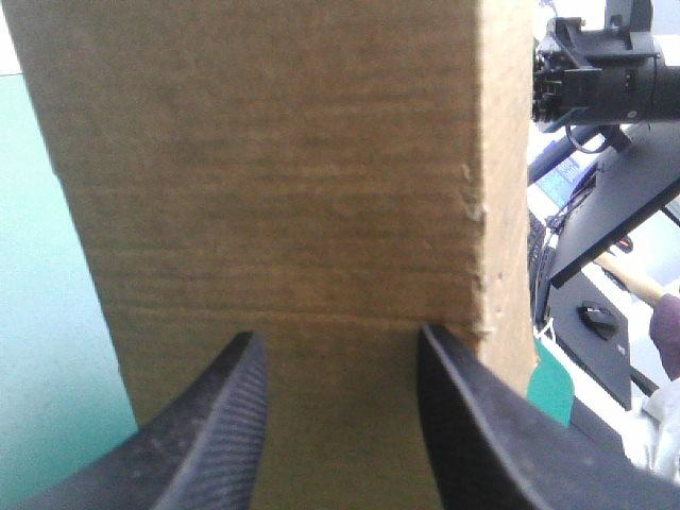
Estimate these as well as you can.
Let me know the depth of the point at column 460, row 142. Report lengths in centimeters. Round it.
10 cm
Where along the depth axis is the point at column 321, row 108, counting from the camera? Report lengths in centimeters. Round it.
10 cm
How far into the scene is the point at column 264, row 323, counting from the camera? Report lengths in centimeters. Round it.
13 cm
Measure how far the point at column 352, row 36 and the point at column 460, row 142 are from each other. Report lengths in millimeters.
28 mm
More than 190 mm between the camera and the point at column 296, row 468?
no
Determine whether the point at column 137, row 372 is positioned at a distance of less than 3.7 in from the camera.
no
